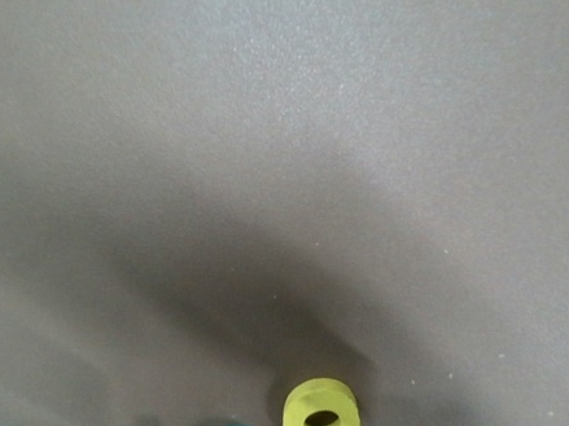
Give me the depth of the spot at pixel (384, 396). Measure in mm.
160 mm.
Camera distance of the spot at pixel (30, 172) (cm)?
15.0 cm.
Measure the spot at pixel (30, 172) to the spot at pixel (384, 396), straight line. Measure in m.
0.129 m.
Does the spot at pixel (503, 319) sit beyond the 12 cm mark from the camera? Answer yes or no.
Yes.
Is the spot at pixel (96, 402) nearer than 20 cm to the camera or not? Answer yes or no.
Yes.
